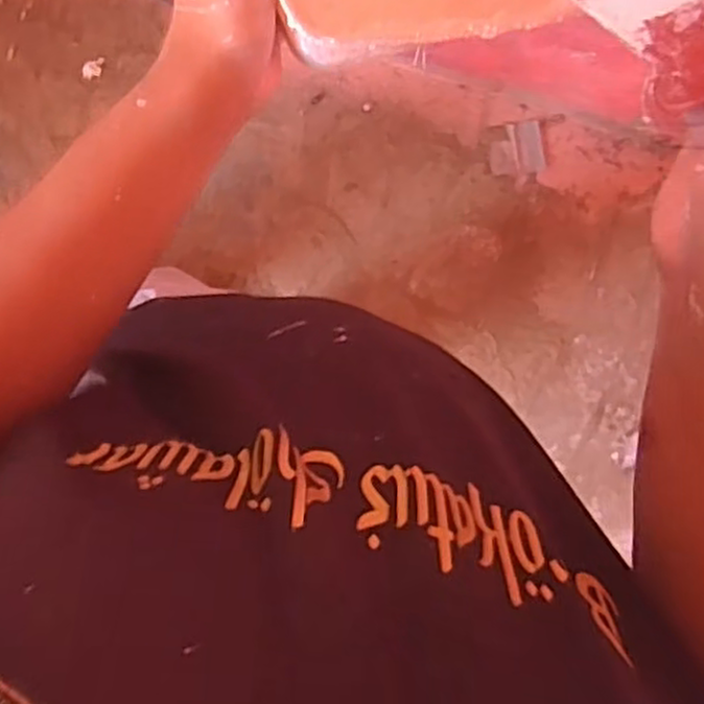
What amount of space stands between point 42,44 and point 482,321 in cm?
103.3

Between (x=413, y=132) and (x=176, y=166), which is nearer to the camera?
(x=176, y=166)

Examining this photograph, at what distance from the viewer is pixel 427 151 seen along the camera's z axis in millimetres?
1507

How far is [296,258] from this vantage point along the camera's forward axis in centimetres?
150.4

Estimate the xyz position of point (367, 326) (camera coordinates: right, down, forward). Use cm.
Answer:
(0.9, -1.7, 45.1)

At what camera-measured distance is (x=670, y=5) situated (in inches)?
11.88

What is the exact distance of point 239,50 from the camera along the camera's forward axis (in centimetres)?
33.3

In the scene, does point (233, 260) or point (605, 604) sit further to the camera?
point (233, 260)

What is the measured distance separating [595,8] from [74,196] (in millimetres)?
251

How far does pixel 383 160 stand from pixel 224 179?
32.3 cm

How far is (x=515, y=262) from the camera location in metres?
1.572

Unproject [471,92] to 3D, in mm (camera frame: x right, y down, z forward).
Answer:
(243, -530, 1484)

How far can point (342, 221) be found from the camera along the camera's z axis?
1.502 m

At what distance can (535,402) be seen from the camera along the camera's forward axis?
1.645 meters

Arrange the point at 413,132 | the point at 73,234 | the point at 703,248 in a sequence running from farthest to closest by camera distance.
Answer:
the point at 413,132
the point at 73,234
the point at 703,248

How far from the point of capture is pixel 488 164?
153.2cm

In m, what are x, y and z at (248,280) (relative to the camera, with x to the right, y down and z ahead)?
(-0.207, -0.147, 1.502)

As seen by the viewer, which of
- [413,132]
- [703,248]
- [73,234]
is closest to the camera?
[703,248]

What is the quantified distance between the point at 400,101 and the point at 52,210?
4.055ft

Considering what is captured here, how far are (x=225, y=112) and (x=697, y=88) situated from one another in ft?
0.701

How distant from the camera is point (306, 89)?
1482 mm

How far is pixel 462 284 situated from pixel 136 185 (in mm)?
1253

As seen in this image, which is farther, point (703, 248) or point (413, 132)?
point (413, 132)
